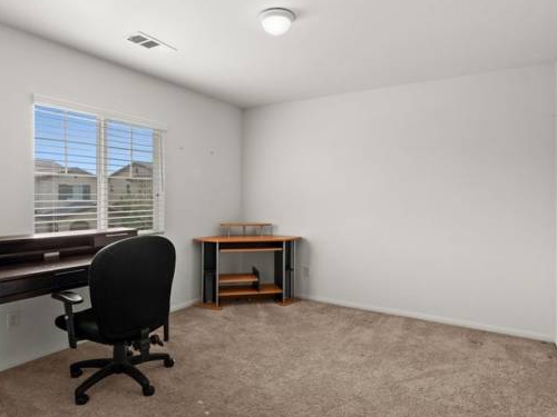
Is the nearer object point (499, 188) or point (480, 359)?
point (480, 359)

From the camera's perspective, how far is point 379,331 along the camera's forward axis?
3711 millimetres

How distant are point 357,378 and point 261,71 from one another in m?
2.85

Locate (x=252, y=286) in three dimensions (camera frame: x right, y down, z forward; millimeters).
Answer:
(-336, 985, 4896)

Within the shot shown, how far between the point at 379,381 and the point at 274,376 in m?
0.73

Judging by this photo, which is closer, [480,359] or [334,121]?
[480,359]

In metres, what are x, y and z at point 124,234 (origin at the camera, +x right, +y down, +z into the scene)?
(-1.40, 0.23, 3.46)

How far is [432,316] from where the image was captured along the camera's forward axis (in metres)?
4.07

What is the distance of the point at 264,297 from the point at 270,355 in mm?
1670

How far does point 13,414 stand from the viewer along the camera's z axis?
2.23 meters

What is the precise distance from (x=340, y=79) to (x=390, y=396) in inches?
117

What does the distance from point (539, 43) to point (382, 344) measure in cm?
279

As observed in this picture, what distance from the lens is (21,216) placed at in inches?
115

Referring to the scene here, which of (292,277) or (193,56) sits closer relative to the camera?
(193,56)

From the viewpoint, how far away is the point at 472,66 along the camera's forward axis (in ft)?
11.7

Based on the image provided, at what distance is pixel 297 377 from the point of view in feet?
9.04

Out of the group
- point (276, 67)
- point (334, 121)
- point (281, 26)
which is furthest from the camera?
point (334, 121)

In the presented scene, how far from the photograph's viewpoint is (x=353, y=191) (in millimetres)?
4514

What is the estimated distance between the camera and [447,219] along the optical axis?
3.98 meters

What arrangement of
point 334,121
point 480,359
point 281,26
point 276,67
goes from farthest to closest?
point 334,121, point 276,67, point 480,359, point 281,26

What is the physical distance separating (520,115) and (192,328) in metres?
3.71

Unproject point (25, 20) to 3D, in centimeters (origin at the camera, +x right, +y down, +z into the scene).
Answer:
(-182, -135, 266)

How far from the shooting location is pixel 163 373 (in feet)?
9.08
